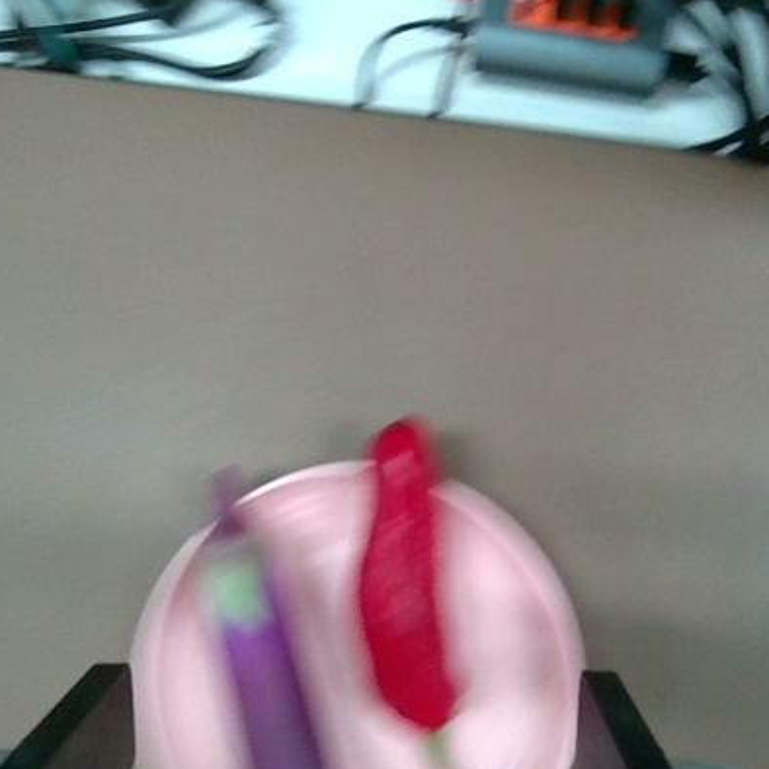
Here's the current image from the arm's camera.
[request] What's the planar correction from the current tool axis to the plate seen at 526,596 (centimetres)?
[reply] Right by 6.6cm, then down by 3.2cm.
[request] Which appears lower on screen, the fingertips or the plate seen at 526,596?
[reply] The fingertips.
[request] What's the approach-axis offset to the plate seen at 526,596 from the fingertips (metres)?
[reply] 0.184m.
